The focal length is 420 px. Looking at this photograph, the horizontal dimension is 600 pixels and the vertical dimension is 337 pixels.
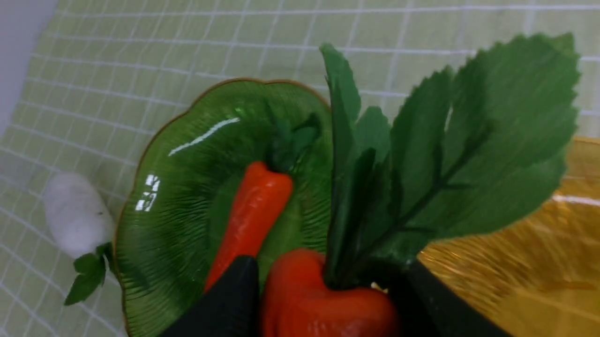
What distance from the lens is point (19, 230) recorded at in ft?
1.756

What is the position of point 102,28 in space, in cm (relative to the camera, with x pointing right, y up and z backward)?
(-27.2, 19.9, -58.8)

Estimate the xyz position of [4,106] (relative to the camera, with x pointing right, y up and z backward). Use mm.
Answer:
(-441, 100, -635)

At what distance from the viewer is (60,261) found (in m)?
0.476

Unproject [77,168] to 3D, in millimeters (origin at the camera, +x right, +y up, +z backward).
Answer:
(-270, 5, -518)

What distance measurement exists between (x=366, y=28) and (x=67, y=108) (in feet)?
1.346

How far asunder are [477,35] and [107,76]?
0.441 metres

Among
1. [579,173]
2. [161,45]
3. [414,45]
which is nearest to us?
[579,173]

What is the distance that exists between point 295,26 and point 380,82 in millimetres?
124

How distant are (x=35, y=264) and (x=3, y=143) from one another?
225 millimetres

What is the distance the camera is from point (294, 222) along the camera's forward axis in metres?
0.349

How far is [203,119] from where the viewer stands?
14.65 inches

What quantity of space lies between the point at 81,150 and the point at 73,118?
57 mm

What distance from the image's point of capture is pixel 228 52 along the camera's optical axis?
0.464 m

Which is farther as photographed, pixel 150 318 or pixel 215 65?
pixel 215 65

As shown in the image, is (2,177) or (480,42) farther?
(2,177)

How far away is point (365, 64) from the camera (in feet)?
1.257

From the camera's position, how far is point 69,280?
18.05 inches

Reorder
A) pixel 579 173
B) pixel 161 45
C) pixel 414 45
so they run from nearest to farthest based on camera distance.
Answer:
pixel 579 173 → pixel 414 45 → pixel 161 45

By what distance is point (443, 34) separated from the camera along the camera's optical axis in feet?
1.204

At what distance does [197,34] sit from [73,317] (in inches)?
13.23

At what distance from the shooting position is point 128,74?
531 mm

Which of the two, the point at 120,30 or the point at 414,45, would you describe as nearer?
the point at 414,45
